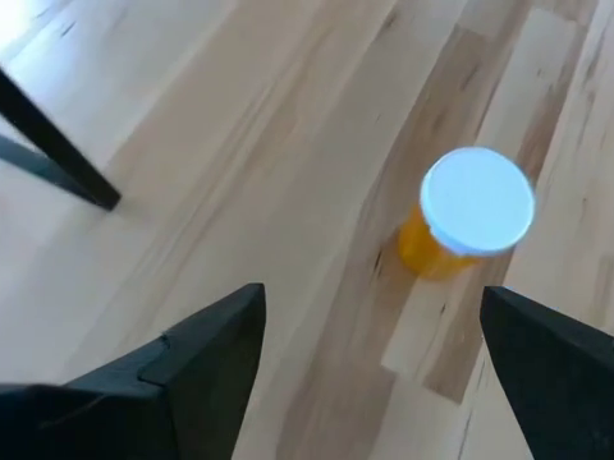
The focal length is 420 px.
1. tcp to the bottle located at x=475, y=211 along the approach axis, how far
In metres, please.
0.057 m along the approach axis.
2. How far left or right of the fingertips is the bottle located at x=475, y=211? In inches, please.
Probably 1.6 in right.
